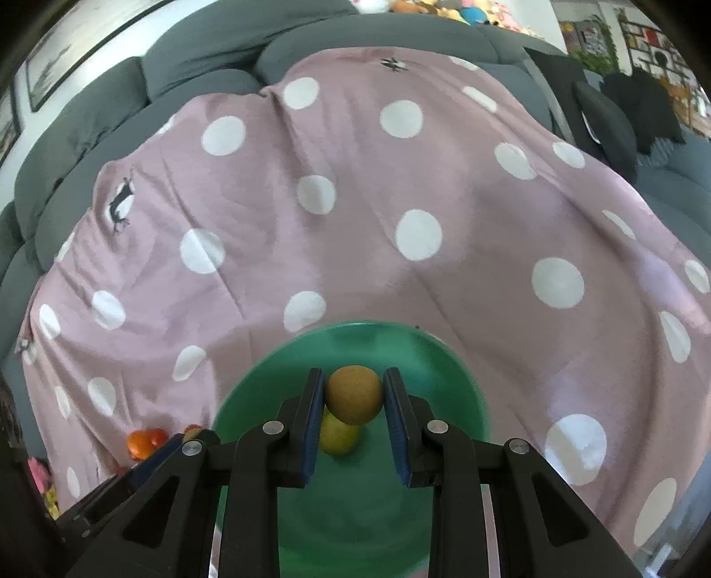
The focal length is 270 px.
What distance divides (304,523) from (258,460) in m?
0.18

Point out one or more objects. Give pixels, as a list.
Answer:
- grey cushioned sofa (213,58)

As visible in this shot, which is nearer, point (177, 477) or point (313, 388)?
point (177, 477)

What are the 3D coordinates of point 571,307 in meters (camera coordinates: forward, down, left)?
(0.232, 0.003, -0.237)

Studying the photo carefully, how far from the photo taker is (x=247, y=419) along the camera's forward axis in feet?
0.70

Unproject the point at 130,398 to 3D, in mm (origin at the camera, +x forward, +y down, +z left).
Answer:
(316, 152, 365)

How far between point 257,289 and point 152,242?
182 mm

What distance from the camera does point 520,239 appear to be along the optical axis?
288 mm

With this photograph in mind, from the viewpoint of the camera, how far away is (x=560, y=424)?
0.18 metres

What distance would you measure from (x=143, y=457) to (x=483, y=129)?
686 mm

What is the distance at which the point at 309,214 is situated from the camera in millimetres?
402

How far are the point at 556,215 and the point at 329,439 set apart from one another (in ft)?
1.20

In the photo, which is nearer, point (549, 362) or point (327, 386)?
point (327, 386)

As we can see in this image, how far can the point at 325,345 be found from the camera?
24.0 centimetres

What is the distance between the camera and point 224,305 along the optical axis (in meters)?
0.38

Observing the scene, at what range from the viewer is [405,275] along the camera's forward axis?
0.36 metres

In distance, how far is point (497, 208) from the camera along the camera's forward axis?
30.4 cm

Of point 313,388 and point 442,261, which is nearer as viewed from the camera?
point 313,388
